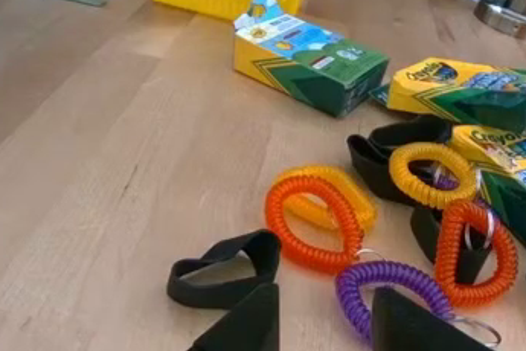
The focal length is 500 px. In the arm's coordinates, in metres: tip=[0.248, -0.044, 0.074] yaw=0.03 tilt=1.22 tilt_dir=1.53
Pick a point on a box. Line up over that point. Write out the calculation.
Box: at (293, 55)
Spot straight below the gripper: below the picture
Error right in the picture: about 0.019 m
Error up in the picture: about 0.329 m
Picture right, in the arm's axes = (cos(yaw), sin(yaw)) = (cos(0.03), sin(0.03)) = (1.000, 0.030)
Picture up, in the arm's axes = (-sin(yaw), cos(yaw)) = (-0.030, 1.000)
Move = error right * picture right + error up * picture up = 0.019 * (1.000, 0.030) + 0.329 * (-0.030, 1.000) = (0.009, 0.330) m
New position = tip + move = (0.248, -0.044) + (0.009, 0.330) = (0.257, 0.286) m
Distance to move = sqrt(0.009^2 + 0.330^2) = 0.330 m
Lined up before moving (within 0.02 m)? 0.330 >= 0.02, so no
